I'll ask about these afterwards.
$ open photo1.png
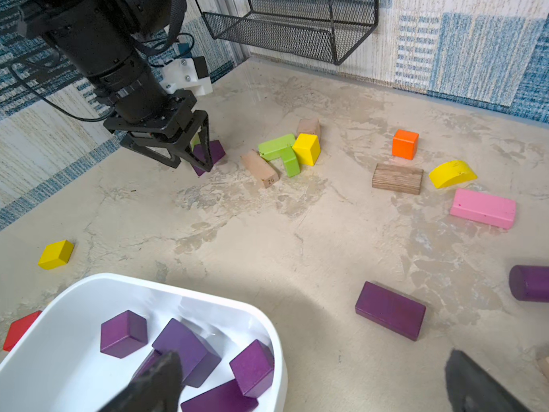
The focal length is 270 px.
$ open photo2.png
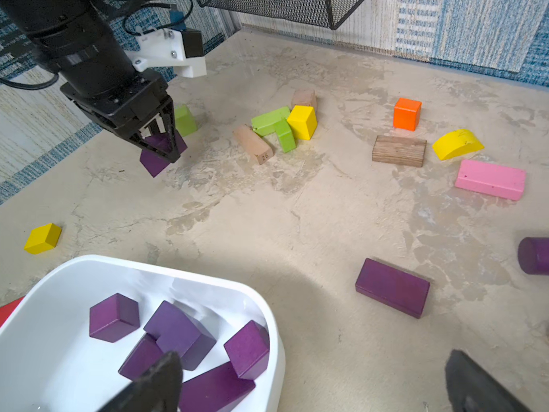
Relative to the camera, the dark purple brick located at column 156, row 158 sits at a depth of 334mm.
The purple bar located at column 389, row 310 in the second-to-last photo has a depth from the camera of 251mm.
